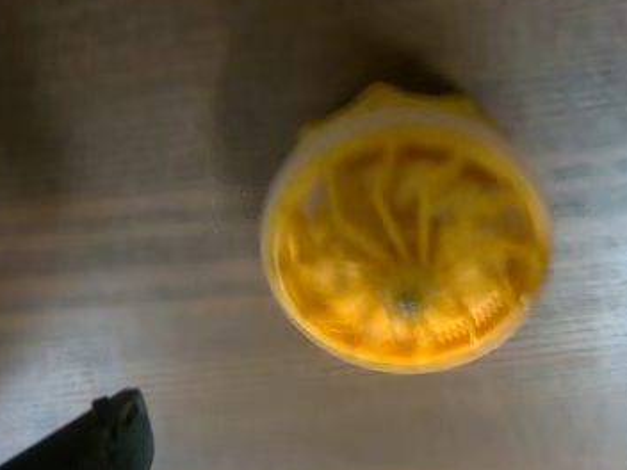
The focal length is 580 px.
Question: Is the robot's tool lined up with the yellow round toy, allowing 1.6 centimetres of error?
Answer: no

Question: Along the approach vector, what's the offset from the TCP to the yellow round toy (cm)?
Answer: 1.5

